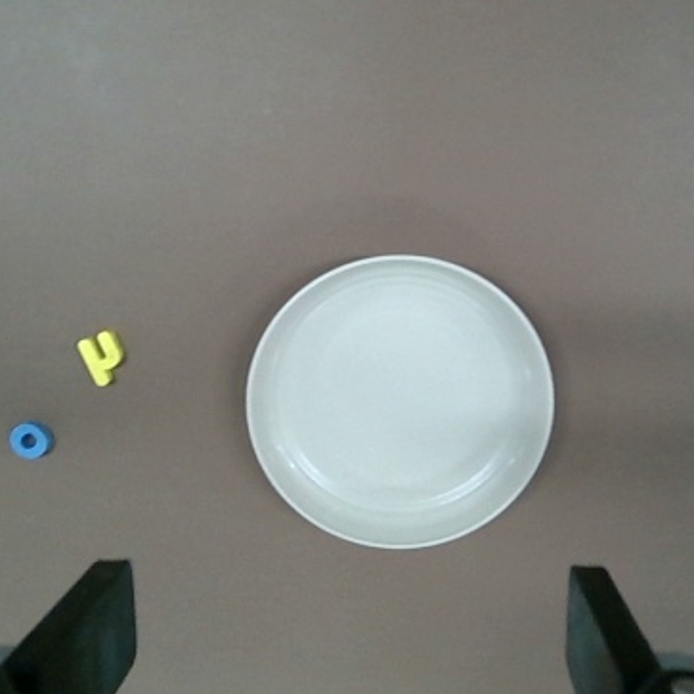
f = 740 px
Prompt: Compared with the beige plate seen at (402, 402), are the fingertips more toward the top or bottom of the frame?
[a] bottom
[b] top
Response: [a]

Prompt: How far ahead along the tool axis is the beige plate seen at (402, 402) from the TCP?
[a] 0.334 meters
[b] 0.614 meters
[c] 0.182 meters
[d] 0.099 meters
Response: [a]

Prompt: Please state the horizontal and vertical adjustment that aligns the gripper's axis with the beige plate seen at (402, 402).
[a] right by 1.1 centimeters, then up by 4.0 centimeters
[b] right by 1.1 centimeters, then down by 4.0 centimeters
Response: [b]

